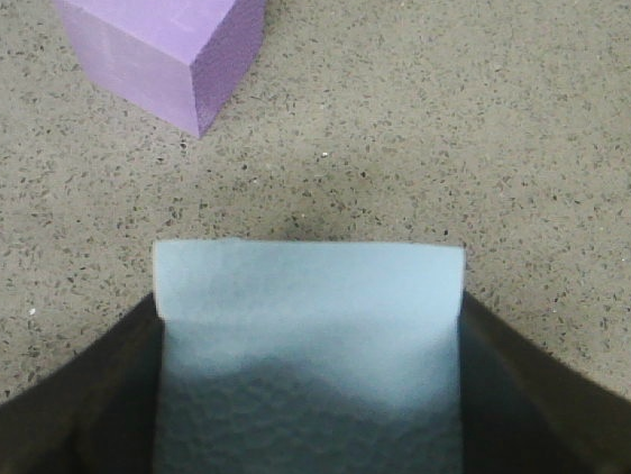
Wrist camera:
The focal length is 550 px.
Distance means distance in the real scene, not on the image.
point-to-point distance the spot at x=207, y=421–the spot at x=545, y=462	5.6 centimetres
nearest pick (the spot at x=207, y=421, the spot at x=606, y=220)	the spot at x=207, y=421
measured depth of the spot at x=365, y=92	26.8 centimetres
